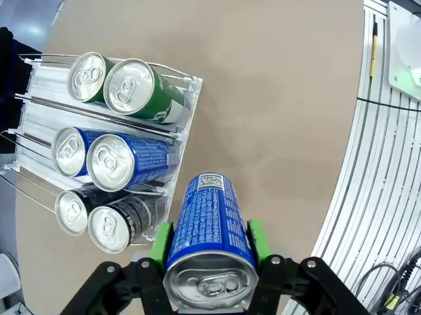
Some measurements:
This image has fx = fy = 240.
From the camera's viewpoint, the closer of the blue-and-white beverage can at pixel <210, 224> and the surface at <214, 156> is the blue-and-white beverage can at pixel <210, 224>.
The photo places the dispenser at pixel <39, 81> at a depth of 37.2 cm.
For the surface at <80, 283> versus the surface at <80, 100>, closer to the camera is the surface at <80, 100>.
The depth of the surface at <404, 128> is 40.2 cm.
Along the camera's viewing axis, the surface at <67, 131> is 21.2 cm out.
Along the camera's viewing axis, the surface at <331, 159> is 31.1 cm out.
